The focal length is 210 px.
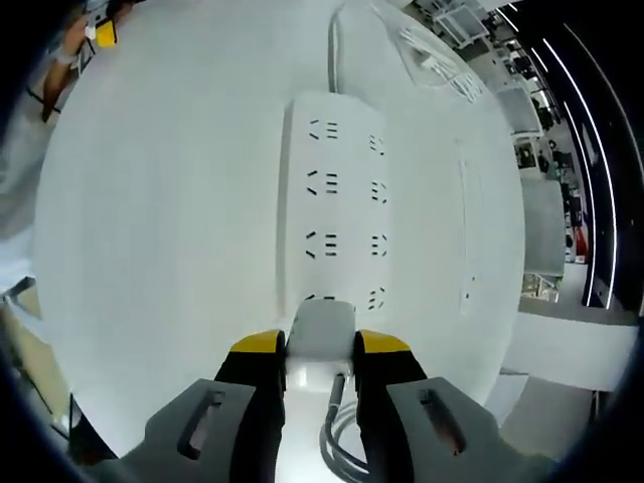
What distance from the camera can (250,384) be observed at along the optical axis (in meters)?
0.063

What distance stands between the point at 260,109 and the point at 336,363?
188mm

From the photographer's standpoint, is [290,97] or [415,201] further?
[415,201]

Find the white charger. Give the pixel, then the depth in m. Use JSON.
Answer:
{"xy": [322, 337], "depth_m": 0.095}

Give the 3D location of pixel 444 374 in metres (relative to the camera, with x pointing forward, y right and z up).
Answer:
(0.277, 0.219, -0.238)

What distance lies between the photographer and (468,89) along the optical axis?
0.904 ft

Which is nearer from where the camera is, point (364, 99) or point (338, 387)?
point (338, 387)

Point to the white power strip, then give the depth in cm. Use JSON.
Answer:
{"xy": [337, 206], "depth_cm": 14.7}

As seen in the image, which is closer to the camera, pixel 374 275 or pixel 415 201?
pixel 374 275

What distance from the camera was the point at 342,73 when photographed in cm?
18.3

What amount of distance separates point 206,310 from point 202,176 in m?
0.100

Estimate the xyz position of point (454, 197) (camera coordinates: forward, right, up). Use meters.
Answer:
(0.260, 0.192, 0.063)

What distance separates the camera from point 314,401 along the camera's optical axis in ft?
0.576

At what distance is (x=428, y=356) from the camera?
0.247 metres

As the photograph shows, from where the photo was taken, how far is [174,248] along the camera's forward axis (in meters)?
0.128

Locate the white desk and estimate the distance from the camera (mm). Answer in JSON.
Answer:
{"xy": [161, 231], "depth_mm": 123}

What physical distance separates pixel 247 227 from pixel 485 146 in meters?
0.511

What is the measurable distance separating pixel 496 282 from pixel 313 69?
0.524 m

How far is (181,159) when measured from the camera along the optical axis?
12.7 cm

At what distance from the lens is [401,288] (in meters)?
0.214
